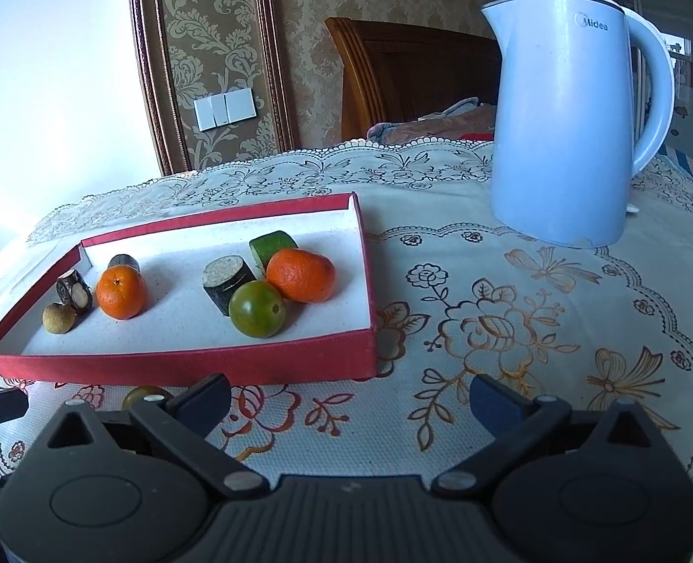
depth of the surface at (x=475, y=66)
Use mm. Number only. 1472
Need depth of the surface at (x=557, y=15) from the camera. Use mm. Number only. 194
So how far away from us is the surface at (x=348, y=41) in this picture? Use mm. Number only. 1016
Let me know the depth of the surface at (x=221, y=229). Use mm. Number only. 333
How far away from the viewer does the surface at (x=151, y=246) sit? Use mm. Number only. 339
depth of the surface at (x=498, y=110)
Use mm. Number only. 302
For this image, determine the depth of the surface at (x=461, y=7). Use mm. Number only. 1411
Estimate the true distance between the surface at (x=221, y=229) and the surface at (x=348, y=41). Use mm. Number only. 1017
